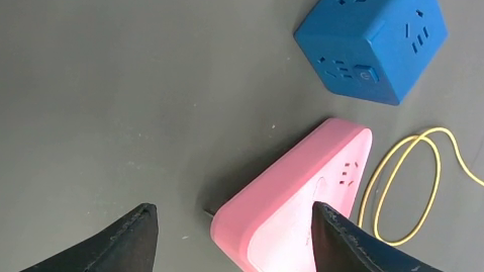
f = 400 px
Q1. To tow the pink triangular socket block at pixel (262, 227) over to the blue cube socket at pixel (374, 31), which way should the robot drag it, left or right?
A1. Right.

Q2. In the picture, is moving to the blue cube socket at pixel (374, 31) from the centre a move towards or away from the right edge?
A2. Towards.

